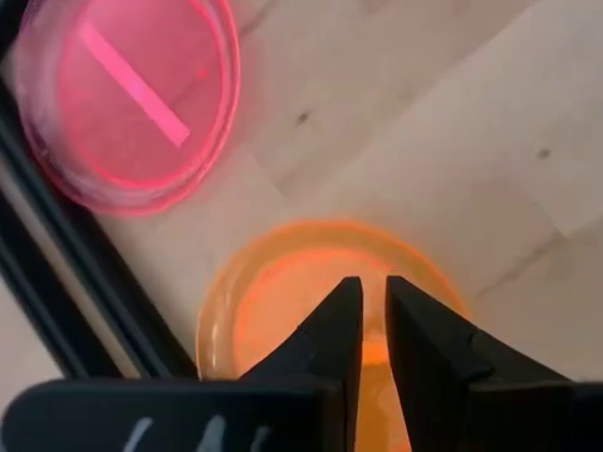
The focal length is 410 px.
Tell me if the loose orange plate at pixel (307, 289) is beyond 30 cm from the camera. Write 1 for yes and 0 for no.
0
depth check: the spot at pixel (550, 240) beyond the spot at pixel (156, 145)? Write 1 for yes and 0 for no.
0
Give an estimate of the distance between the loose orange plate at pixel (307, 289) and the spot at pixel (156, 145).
The distance separating the loose orange plate at pixel (307, 289) and the spot at pixel (156, 145) is roughly 12.9 cm.
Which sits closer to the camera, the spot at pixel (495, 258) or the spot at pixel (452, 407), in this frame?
Comparing how far the spot at pixel (495, 258) and the spot at pixel (452, 407) are from the camera, the nearer is the spot at pixel (452, 407).
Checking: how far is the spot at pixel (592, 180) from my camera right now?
The spot at pixel (592, 180) appears at a camera distance of 17.0 cm.
